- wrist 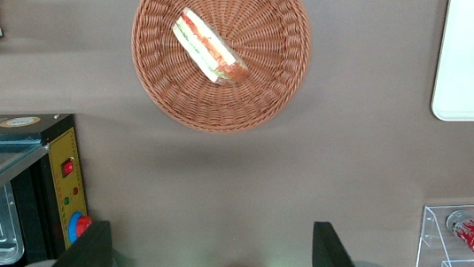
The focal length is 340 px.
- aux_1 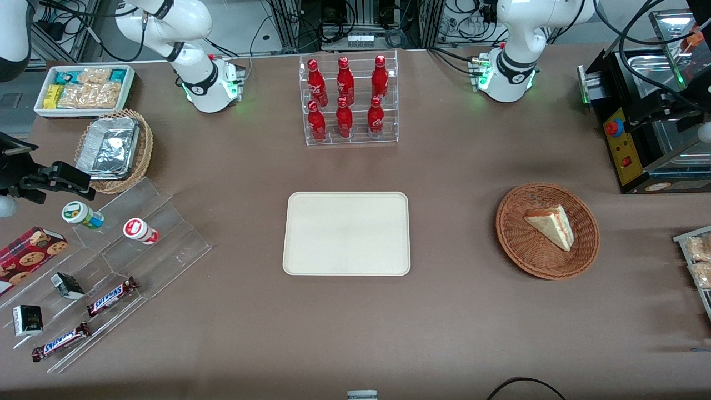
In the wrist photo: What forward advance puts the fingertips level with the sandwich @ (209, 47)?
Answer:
~37.9 centimetres.
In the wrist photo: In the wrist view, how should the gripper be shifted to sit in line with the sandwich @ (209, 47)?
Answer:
3.3 centimetres to the left, 9.7 centimetres up.
